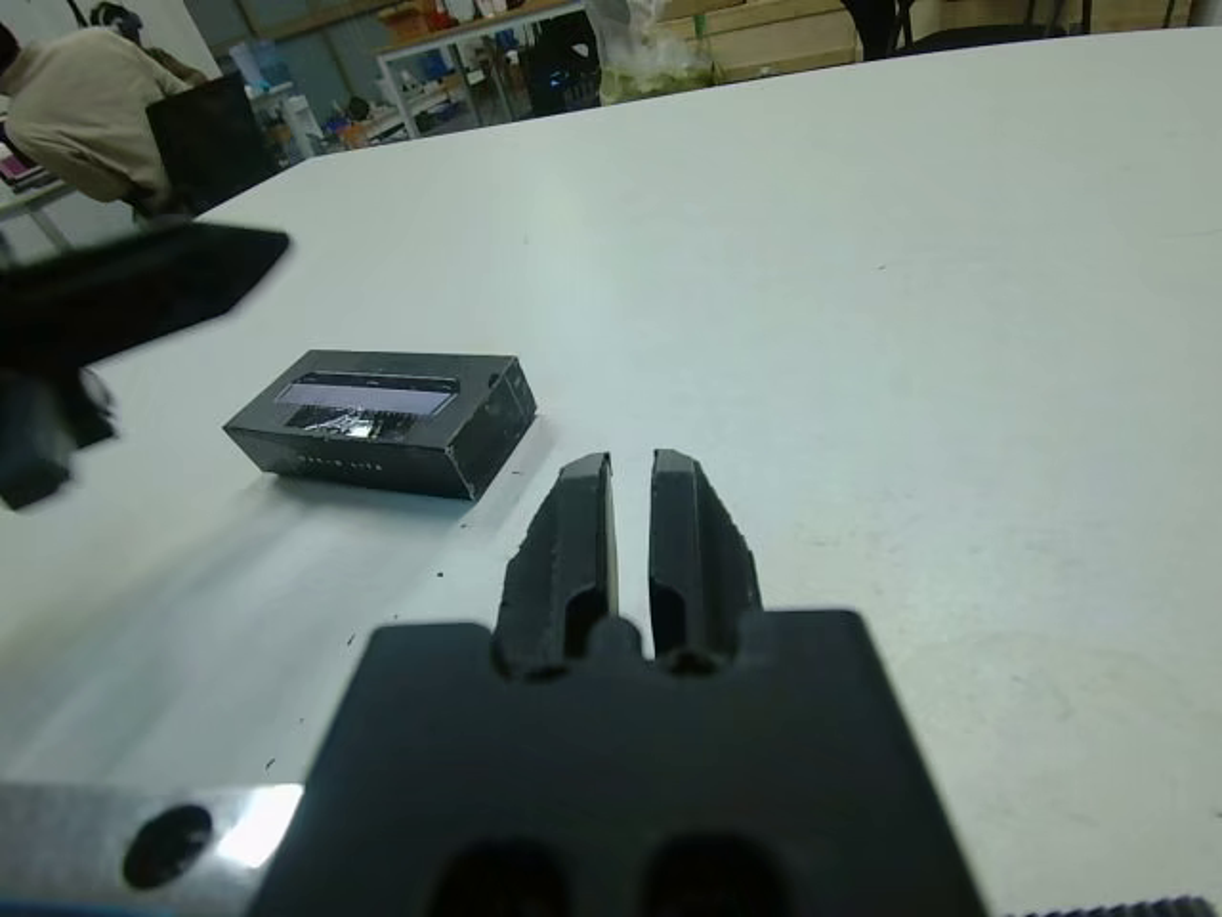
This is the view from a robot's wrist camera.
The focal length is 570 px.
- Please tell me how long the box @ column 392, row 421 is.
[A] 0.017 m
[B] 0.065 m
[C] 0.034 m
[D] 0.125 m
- D
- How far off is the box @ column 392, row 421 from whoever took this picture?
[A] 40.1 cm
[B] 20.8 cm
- B
